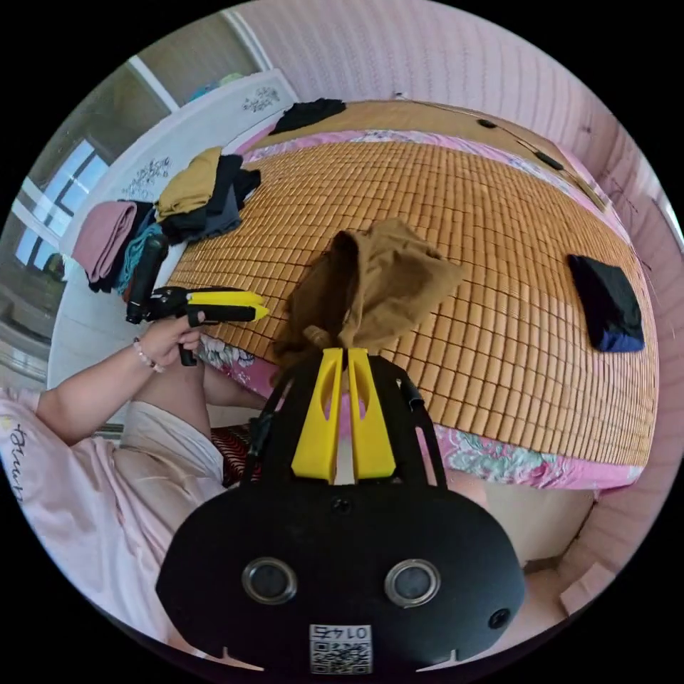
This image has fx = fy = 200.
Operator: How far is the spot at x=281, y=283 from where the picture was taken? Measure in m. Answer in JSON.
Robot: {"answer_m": 0.423}
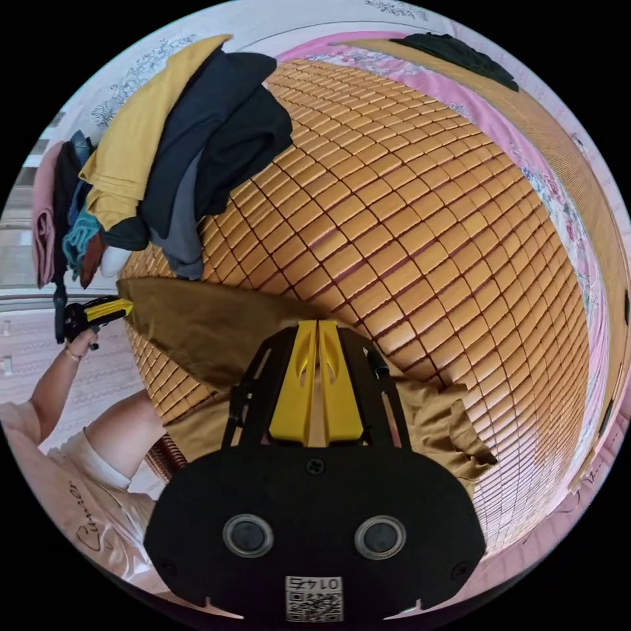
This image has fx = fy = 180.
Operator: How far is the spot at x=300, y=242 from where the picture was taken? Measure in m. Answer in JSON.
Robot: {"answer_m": 0.210}
